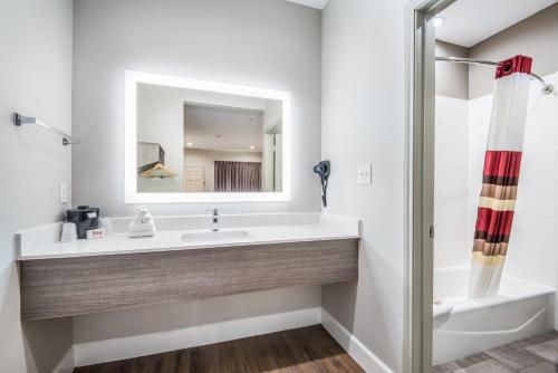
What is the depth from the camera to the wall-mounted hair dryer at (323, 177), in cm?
196.4
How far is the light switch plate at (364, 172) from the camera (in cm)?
152.7
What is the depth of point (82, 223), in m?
1.40
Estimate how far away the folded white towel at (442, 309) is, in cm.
145.8
